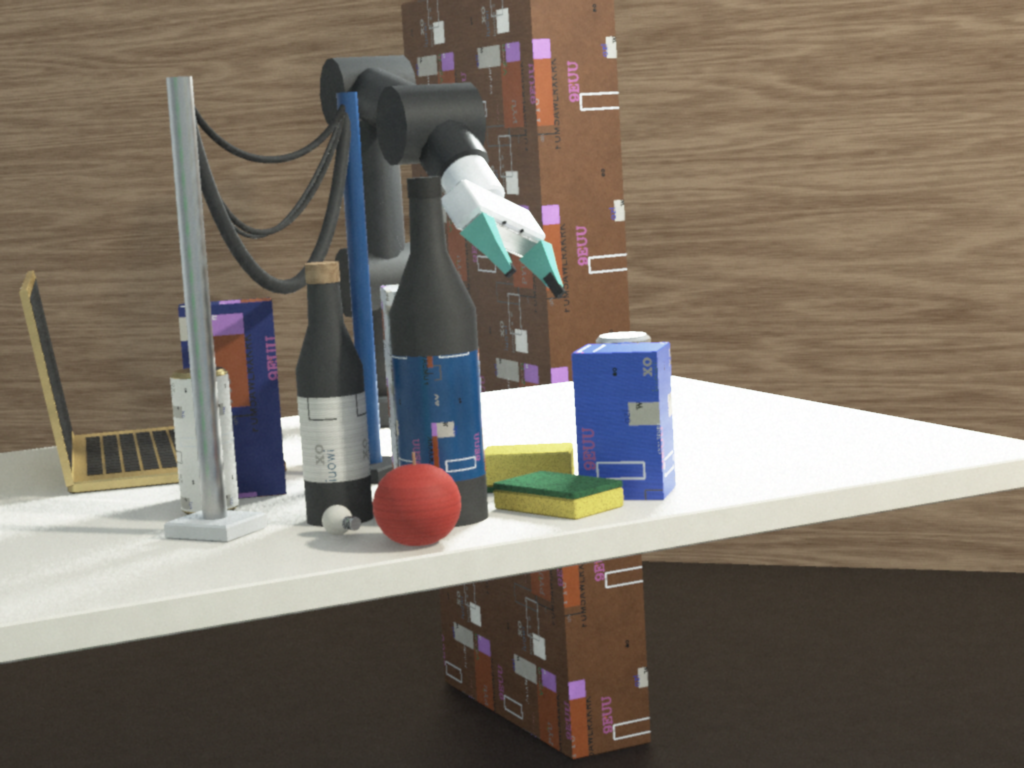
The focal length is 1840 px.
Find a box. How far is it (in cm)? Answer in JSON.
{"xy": [625, 417], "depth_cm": 165.2}
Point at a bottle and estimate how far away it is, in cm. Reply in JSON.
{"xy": [437, 358], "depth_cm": 157.2}
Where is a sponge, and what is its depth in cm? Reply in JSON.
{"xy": [527, 460], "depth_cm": 172.5}
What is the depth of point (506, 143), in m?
3.62
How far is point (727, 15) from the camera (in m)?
4.98
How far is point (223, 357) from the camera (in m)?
1.76
